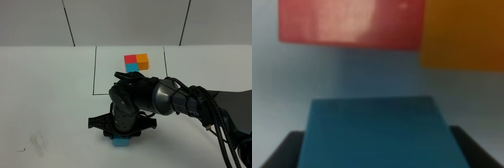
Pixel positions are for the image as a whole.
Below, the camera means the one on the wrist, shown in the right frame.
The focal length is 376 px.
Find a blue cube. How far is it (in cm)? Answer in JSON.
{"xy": [382, 148], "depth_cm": 9.8}
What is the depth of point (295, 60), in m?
0.157
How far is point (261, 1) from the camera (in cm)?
15.2
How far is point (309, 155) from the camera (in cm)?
9.6
